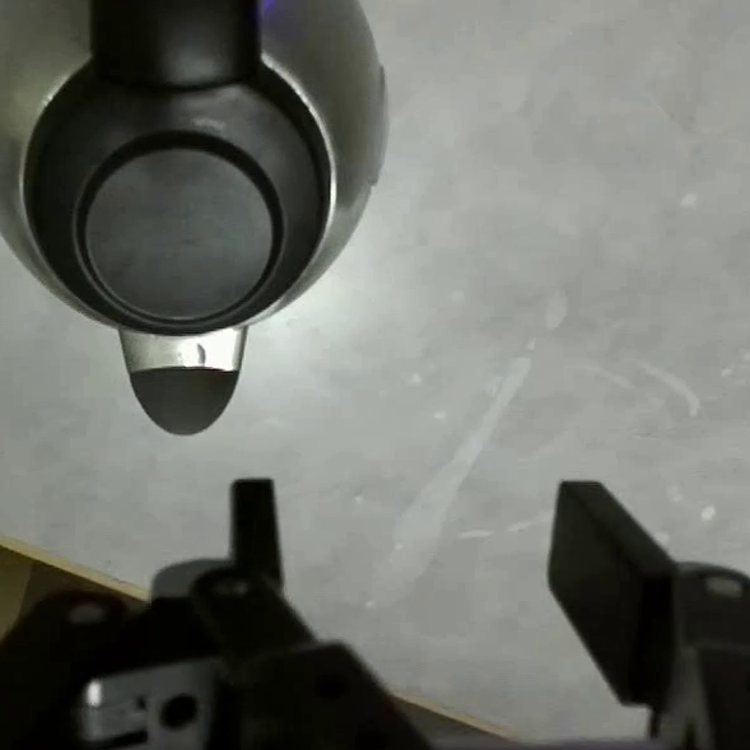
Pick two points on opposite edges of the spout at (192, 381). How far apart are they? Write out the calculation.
True size: about 3.4 cm
Opposite edges: (131, 383), (235, 381)
Size in the image = sqrt((235 - 131)^2 + (383 - 381)^2) = 104 px
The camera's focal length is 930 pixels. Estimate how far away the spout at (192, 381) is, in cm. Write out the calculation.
Distance = focal length * true size / size in the image = 930 * 3.4 / 104 = 30.4 cm
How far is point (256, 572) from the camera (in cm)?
12.9
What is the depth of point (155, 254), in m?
0.263
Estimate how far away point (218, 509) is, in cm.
58.1
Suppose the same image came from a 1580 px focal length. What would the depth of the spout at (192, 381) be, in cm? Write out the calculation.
Distance = focal length * true size / size in the image = 1580 * 3.4 / 104 = 51.7 cm
